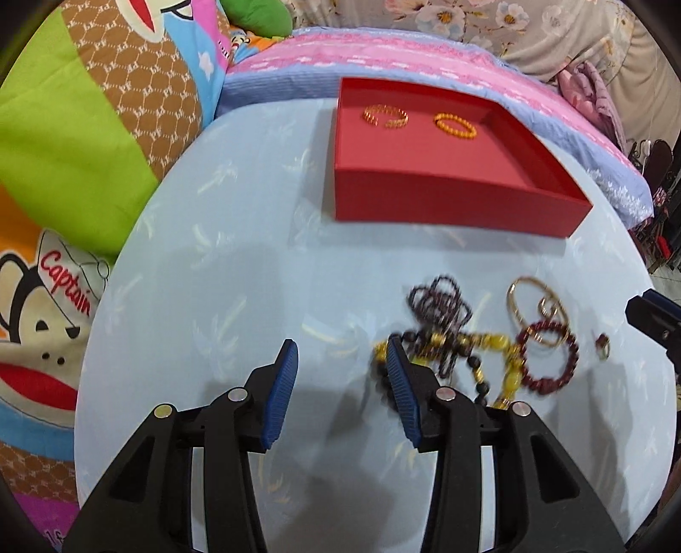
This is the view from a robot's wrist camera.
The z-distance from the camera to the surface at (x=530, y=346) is 6 inches.
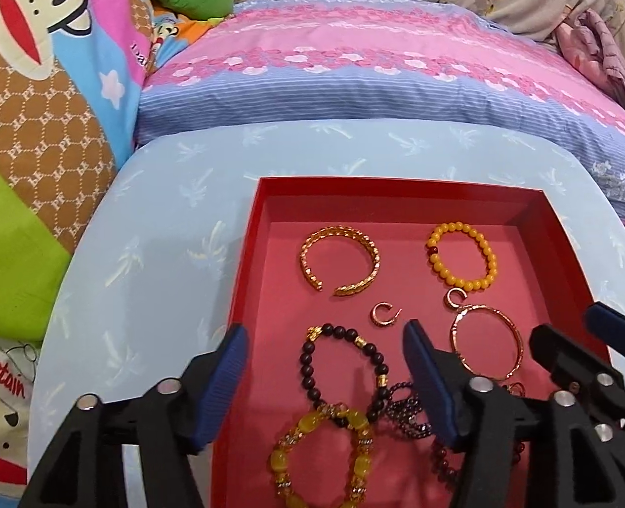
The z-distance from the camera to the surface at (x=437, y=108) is 15 inches.
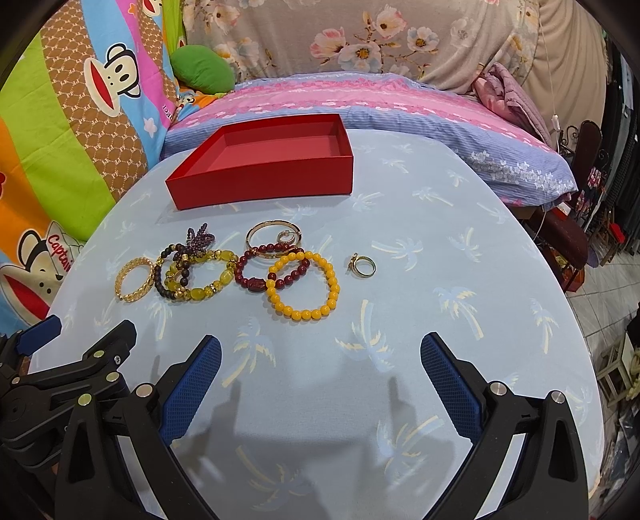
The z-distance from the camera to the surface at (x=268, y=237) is 10 inches.
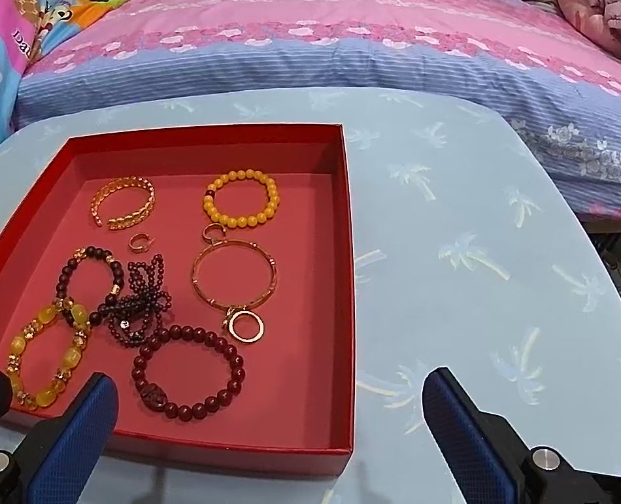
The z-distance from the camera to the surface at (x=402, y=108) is 17 inches.
